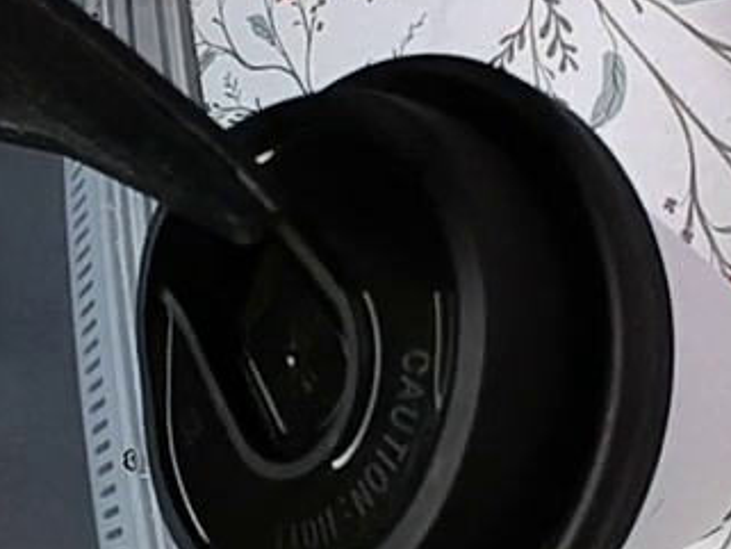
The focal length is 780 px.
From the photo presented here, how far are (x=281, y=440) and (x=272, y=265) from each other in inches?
0.90

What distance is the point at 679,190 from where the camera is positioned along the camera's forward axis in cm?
19.0

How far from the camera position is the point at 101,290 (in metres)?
0.391

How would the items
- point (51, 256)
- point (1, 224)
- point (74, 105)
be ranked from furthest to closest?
point (1, 224) > point (51, 256) > point (74, 105)

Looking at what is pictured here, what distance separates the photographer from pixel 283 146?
0.322 feet

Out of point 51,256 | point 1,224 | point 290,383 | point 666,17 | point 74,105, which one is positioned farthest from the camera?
point 1,224

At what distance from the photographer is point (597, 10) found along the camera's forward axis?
0.213 metres

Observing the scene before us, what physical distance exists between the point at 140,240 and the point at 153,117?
0.314 meters

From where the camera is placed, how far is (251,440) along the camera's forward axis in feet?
0.325

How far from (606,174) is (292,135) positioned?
0.128 feet

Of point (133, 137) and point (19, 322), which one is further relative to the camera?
point (19, 322)

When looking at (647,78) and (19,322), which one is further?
(19,322)

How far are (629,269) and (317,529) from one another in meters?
0.046

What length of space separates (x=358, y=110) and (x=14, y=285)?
456 mm

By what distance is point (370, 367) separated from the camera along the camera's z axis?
8.7 cm

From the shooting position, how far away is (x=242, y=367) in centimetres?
10.4

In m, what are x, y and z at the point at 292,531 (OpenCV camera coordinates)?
(-0.009, 0.032, 0.091)

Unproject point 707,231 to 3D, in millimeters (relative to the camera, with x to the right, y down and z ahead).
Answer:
(86, -11, 183)

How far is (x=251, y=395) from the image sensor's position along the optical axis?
0.102 meters

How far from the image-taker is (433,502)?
75mm

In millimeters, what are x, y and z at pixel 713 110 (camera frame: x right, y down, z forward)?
(90, -43, 185)

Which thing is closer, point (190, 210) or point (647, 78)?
point (190, 210)

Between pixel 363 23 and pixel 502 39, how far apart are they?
66mm
